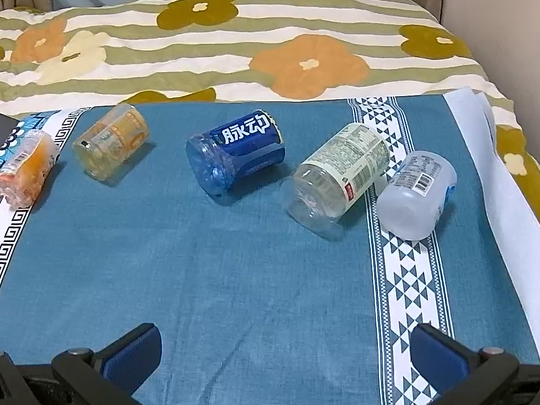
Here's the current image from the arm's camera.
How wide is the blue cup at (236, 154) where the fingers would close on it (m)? The physical width of the blue cup at (236, 154) comes out to 0.057 m.
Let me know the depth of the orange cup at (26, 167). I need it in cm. The orange cup at (26, 167) sits 37.7 cm from the camera.
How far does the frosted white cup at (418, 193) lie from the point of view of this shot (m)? The range from the camera to the frosted white cup at (418, 193) is 0.327 m.
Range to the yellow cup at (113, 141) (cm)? Along the camera's viewing axis, the yellow cup at (113, 141) is 39.5 cm out.
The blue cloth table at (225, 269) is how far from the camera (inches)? From the viewpoint of this photo, the blue cloth table at (225, 269) is 13.9 in away.
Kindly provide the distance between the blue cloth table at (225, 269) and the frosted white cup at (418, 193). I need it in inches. In the real scene, the blue cloth table at (225, 269) and the frosted white cup at (418, 193) are separated by 7.3 in, point to point.
